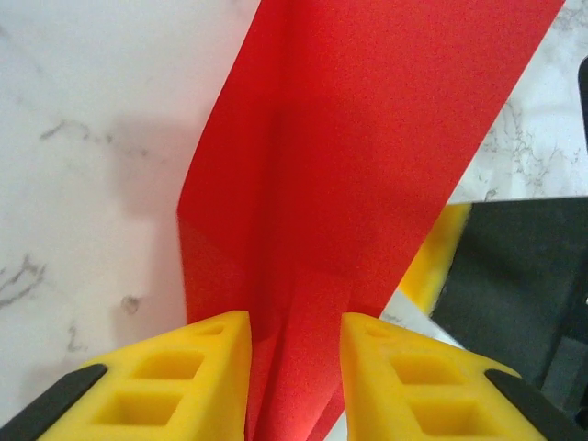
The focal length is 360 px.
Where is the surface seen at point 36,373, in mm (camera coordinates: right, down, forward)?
(-62, 37, 86)

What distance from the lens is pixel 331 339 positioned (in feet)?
0.346

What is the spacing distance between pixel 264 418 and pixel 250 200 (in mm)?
70

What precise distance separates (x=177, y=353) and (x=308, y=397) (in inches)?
2.09

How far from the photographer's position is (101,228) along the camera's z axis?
0.303ft

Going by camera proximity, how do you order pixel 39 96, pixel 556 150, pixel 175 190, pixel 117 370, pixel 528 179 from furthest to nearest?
pixel 556 150
pixel 528 179
pixel 175 190
pixel 39 96
pixel 117 370

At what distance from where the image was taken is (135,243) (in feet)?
0.320

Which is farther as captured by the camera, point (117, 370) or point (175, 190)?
point (175, 190)

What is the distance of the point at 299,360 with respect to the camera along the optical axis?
0.359 feet

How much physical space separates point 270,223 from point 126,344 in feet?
0.176

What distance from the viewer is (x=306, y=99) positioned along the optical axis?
0.361 ft

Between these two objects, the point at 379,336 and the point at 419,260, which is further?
the point at 419,260

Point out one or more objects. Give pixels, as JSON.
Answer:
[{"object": "paper", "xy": [367, 156]}]

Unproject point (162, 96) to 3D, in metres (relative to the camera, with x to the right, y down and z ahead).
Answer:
(-0.036, -0.034, 0.099)

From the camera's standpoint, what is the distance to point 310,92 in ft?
0.356

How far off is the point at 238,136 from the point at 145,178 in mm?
30

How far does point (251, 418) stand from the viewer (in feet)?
0.370

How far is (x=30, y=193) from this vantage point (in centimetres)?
8.3
